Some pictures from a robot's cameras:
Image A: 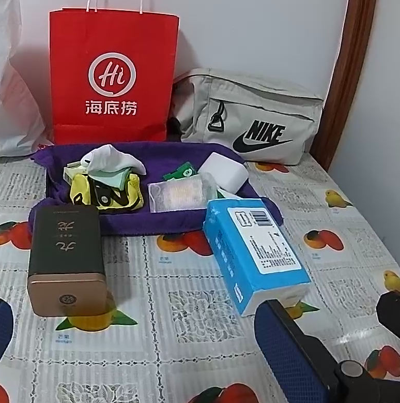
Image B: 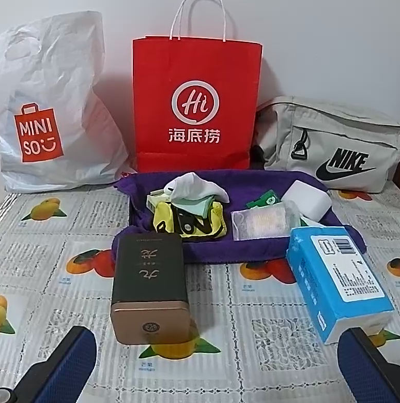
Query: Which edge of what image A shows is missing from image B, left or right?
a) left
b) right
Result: b) right
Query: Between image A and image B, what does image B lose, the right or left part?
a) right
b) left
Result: a) right
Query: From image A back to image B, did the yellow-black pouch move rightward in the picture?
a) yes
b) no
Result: a) yes
